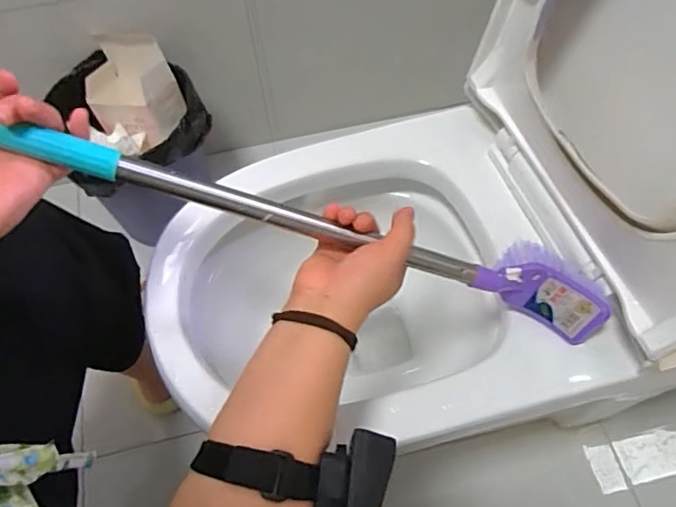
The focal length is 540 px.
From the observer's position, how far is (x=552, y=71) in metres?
0.52

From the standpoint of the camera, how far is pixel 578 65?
498 millimetres

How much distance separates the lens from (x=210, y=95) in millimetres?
1032

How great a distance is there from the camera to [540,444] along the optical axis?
90.0cm

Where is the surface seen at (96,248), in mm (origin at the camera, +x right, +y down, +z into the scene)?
(-290, -6, 648)

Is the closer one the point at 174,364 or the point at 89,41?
the point at 174,364

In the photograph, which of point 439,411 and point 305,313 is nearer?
point 305,313

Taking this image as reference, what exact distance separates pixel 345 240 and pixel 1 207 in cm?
23.7

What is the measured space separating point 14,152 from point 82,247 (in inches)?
10.41

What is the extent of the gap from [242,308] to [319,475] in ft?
1.30

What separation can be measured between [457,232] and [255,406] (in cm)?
40.4

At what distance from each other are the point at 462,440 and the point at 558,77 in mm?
598

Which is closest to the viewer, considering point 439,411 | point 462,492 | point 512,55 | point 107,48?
point 439,411

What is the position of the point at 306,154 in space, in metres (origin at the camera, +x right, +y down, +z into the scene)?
(-0.038, -0.119, 0.649)

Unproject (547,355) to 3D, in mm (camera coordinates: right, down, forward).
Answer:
(200, 98, 508)

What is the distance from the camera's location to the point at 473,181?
674mm

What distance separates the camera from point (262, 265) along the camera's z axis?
703mm

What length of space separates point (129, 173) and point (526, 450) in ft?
2.59

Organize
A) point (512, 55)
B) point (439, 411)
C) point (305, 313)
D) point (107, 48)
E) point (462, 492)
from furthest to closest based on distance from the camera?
point (107, 48), point (462, 492), point (512, 55), point (439, 411), point (305, 313)

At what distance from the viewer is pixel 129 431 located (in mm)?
890

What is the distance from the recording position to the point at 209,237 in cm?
57.7

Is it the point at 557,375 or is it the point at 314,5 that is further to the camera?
the point at 314,5

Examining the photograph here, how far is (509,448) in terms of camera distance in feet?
2.90
